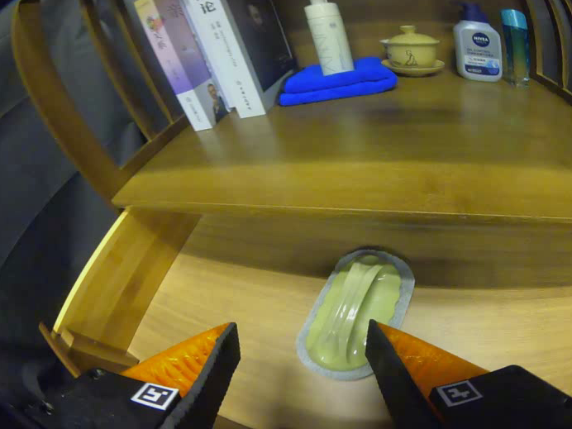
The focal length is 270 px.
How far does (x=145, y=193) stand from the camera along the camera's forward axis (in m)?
0.241

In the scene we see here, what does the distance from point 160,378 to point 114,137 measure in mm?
854

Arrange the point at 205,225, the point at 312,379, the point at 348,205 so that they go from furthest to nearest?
the point at 205,225, the point at 312,379, the point at 348,205

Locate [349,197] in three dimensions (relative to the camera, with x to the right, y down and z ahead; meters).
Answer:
(0.037, -0.012, 0.158)

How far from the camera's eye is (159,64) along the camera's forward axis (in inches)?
10.95

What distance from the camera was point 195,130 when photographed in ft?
1.044

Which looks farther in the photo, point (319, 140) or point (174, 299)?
point (174, 299)

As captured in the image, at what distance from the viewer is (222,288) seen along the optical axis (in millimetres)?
273

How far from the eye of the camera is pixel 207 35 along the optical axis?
0.220 m

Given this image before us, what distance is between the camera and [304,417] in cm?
15.7

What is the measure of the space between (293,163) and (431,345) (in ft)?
0.541

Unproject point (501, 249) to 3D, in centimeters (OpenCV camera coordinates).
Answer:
(21.4, 3.8, 20.6)

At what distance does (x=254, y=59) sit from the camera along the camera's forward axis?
25.4 centimetres

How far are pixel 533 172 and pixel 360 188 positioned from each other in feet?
0.411

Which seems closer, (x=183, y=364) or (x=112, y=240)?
(x=183, y=364)

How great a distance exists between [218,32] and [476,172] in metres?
0.277

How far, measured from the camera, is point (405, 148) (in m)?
0.177

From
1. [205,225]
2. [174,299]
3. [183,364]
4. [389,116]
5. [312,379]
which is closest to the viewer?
[183,364]

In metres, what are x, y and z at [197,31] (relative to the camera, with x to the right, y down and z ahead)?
(-0.106, -0.238, 0.227)

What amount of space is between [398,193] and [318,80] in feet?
0.667

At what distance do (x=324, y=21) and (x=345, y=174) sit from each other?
24.7 centimetres

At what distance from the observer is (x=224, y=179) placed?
212 millimetres

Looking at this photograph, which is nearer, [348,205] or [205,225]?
[348,205]
